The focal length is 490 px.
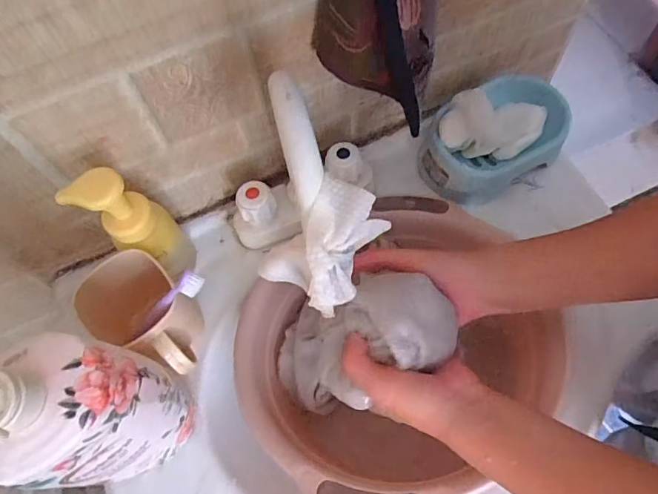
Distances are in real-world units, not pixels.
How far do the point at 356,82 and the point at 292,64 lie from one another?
0.060m

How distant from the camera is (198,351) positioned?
1.632ft

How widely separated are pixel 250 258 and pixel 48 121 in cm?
24.2

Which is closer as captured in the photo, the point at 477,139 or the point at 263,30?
the point at 263,30

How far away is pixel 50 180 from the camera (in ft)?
1.432

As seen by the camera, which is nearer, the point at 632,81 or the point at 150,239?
the point at 150,239

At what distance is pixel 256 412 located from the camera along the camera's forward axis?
45.0cm

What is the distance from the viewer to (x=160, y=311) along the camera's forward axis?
1.382ft

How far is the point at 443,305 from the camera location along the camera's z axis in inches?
15.04

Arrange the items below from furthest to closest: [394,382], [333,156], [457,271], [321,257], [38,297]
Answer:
1. [38,297]
2. [333,156]
3. [457,271]
4. [394,382]
5. [321,257]

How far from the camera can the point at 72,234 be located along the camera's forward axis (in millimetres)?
512

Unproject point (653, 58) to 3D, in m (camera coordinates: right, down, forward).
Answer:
(0.981, -0.568, 1.474)

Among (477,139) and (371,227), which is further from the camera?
(477,139)

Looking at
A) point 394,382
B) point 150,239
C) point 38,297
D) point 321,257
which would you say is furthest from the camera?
point 38,297

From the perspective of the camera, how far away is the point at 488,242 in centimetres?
52.3

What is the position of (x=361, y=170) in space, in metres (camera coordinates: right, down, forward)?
(0.035, -0.081, 0.522)

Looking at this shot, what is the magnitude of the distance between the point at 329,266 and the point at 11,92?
27.1cm

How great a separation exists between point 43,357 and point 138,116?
21.8 cm

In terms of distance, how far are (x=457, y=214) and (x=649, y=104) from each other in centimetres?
144.2

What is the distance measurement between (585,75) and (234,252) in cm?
154.7

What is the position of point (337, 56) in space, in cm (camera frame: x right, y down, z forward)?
(0.7, -16.0, 40.9)

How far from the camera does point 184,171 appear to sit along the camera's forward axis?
0.505 meters

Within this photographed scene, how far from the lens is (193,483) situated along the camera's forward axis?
1.509 feet
